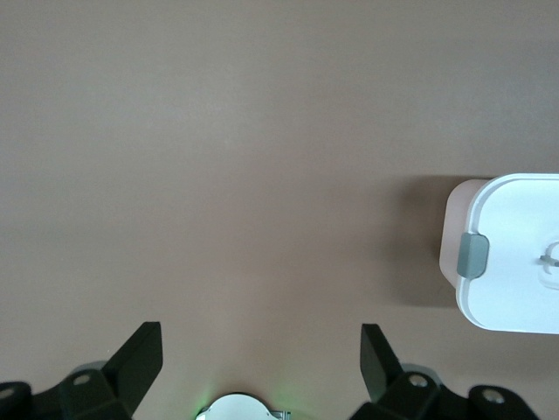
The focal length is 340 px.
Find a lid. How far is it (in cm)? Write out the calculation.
Position in the image: (507, 289)
Edges: (507, 175), (507, 330)
Apparent size = 330 - 175 = 155 px
Physical size: about 23.4 cm
Distance from the camera = focal length * physical size / apparent size = 340 * 23.4 / 155 = 51.3 cm
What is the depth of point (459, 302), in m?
0.508
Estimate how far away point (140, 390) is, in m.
0.130
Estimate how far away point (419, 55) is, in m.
0.577
